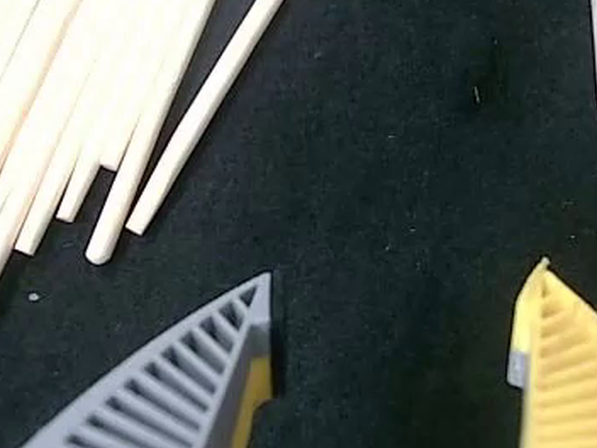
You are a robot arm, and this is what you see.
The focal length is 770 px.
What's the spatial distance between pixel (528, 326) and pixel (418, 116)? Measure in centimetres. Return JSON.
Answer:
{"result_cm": 7.1}
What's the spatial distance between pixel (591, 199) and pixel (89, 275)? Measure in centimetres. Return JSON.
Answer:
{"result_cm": 11.5}
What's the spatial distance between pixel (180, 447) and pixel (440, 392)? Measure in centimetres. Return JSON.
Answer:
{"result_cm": 8.2}
